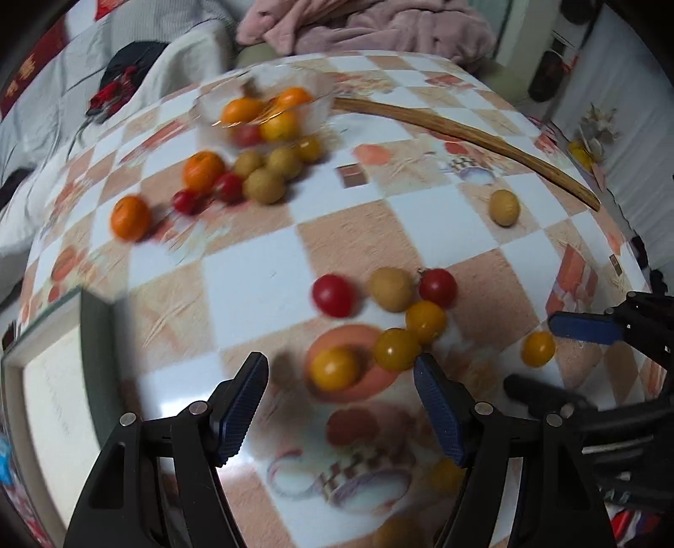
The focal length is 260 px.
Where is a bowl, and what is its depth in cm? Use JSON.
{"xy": [263, 82], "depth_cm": 20.7}
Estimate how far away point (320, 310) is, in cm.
13.1
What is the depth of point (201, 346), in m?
0.13
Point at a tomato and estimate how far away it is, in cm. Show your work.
Location: (333, 295)
Edge pixels: (312, 288), (354, 302)
Apparent size = √((354 - 312)² + (302 - 288)²) = 44 px
Physical size ≈ 2.2 cm
Distance = focal length × physical size / apparent size = 260 × 2.2 / 44 = 13.0 cm
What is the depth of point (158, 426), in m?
0.06
